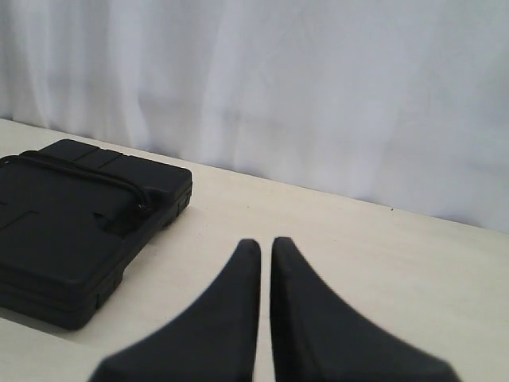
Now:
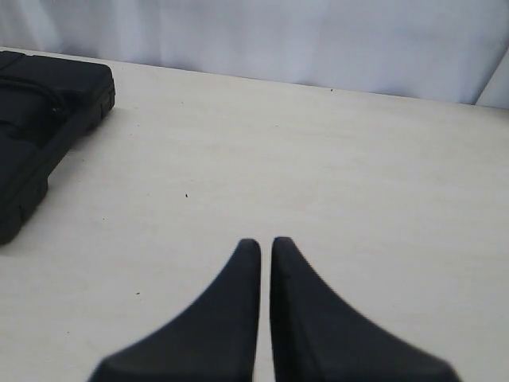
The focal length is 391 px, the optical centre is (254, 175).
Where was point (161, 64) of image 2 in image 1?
[233, 168]
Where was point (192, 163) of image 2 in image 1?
hidden
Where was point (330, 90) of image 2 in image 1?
[390, 209]
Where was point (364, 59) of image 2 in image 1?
[428, 183]
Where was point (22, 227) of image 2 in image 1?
[94, 314]
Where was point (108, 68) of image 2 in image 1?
[190, 172]
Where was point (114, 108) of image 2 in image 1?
[188, 207]
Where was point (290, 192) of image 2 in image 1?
hidden
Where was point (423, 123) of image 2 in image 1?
[490, 256]
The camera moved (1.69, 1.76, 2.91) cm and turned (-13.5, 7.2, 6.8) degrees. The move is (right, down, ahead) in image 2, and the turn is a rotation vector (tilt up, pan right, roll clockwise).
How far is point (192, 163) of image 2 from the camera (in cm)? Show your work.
Same point in image 1: hidden, so can't triangulate
Estimated depth: about 47.3 cm
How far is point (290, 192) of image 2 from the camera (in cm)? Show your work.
Same point in image 1: hidden, so can't triangulate
Estimated depth: about 45.1 cm
